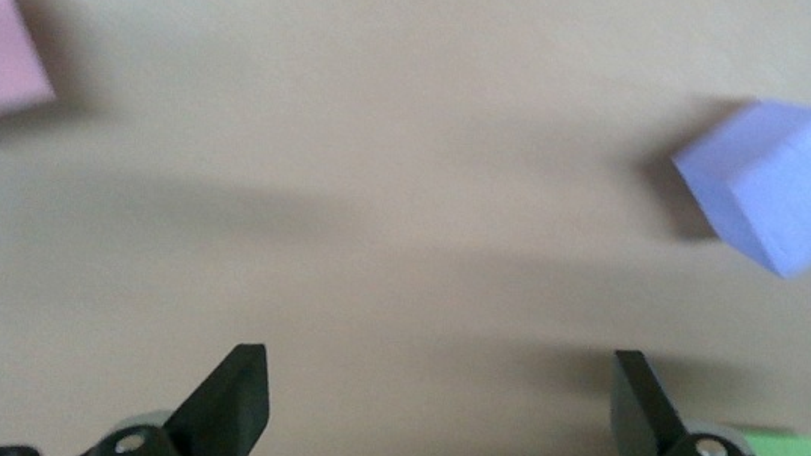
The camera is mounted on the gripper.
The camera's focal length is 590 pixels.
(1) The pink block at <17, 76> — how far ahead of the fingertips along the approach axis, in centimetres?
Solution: 11.3 centimetres
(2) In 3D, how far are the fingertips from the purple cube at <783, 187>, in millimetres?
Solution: 195 millimetres
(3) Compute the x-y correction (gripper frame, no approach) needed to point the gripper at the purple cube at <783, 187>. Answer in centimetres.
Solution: Right 15.4 centimetres, up 3.8 centimetres
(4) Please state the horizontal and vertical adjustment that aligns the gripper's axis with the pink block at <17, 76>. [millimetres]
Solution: Left 204 millimetres, up 90 millimetres
